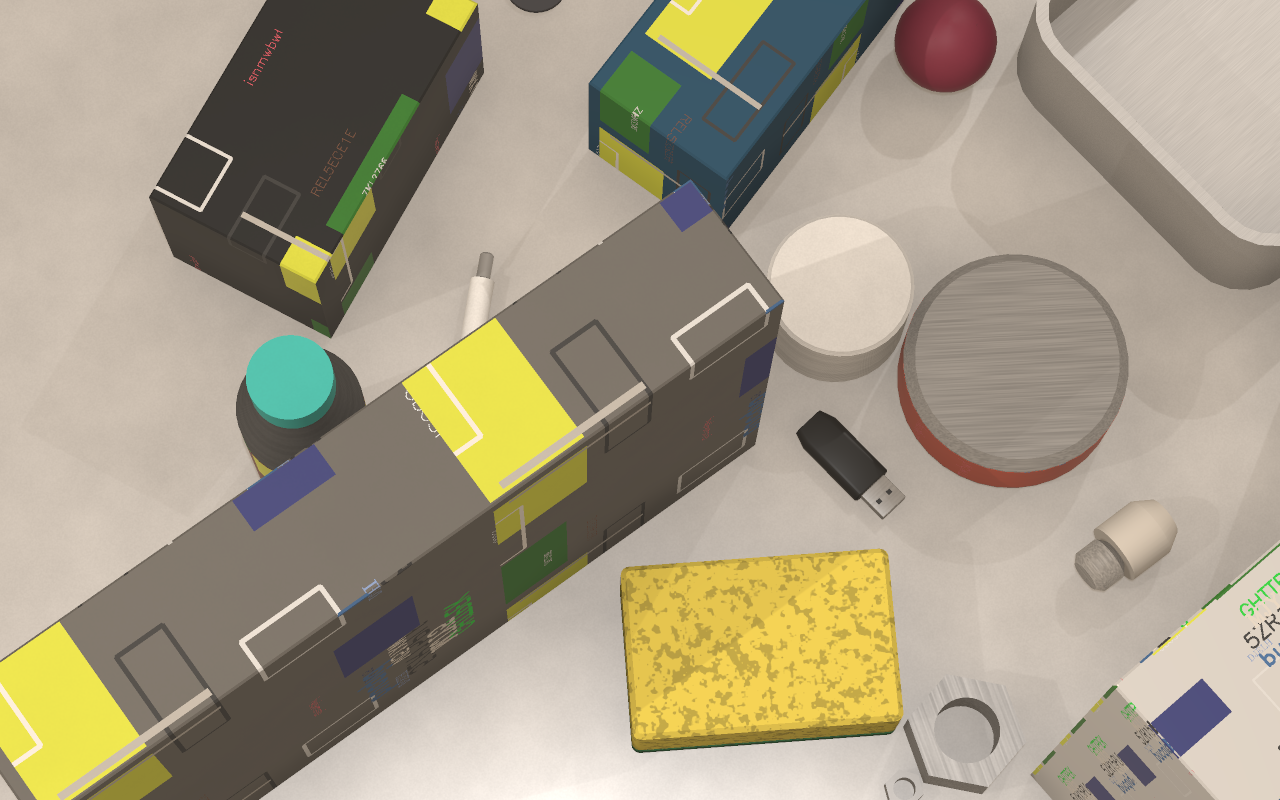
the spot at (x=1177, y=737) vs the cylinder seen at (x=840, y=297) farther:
cylinder seen at (x=840, y=297)
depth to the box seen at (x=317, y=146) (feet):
4.0
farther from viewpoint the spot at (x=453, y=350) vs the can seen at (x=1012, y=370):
can seen at (x=1012, y=370)
